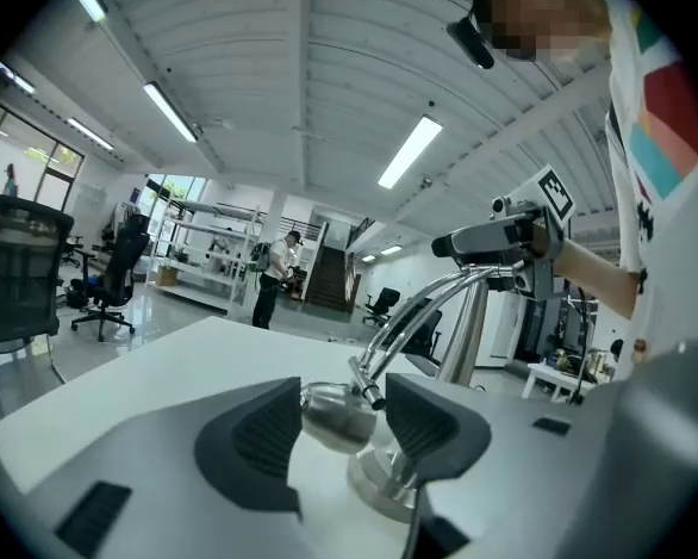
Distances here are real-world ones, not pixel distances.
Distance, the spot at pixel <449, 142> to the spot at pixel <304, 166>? Straight-line distance, the spot at pixel <449, 142> to the spot at pixel <304, 166>: 7.2 ft.
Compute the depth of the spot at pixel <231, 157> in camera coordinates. In this image, the depth of the spot at pixel <231, 157> is roughly 9.3 ft.
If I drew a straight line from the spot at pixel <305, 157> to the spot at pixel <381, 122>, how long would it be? The straight-line distance between the spot at pixel <305, 157> and the spot at pixel <381, 122> is 4.5 ft.
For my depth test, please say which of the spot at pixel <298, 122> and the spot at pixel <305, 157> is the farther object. Between the spot at pixel <298, 122> and the spot at pixel <305, 157>, the greater distance from the camera belongs to the spot at pixel <305, 157>.
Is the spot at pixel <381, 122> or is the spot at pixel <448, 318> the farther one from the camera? Comparing the spot at pixel <448, 318> and the spot at pixel <381, 122>, the more distant object is the spot at pixel <448, 318>.
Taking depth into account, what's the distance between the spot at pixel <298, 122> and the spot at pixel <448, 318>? The spot at pixel <448, 318> lies at a distance from the spot at pixel <298, 122> of about 13.5 ft.
